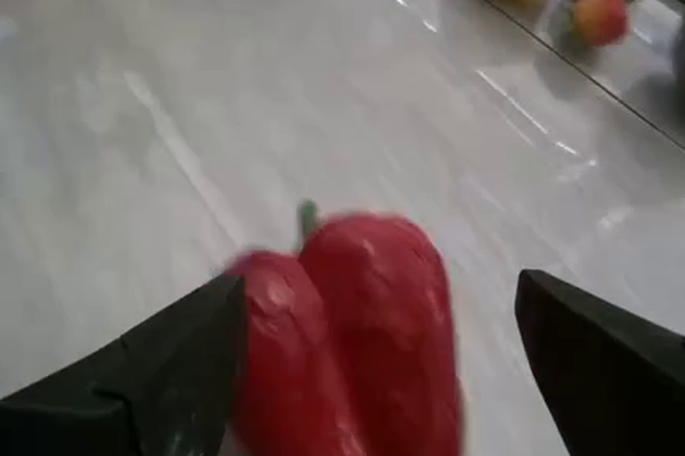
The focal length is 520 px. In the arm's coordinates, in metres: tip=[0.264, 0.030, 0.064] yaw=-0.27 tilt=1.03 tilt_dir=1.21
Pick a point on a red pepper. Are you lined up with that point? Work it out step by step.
Red pepper: at (400, 326)
Where the gripper would land if lowered vertically: (356, 346)
Error right in the image ≈ 0.010 m
Error up in the image ≈ 0.004 m
Image right, in the arm's axes = (cos(yaw), sin(yaw)) = (cos(-0.27), sin(-0.27)) = (0.964, -0.267)
Image up, in the arm's axes = (-sin(yaw), cos(yaw)) = (0.267, 0.964)
Move = error right * image right + error up * image up = 0.010 * (0.964, -0.267) + 0.004 * (0.267, 0.964) = (0.011, 0.001) m
Goal = tip + move = (0.264, 0.030) + (0.011, 0.001) = (0.275, 0.031) m
Length of the move = sqrt(0.011^2 + 0.001^2) = 0.011 m
Lined up (within 0.02 m)? 0.011 < 0.02, so yes
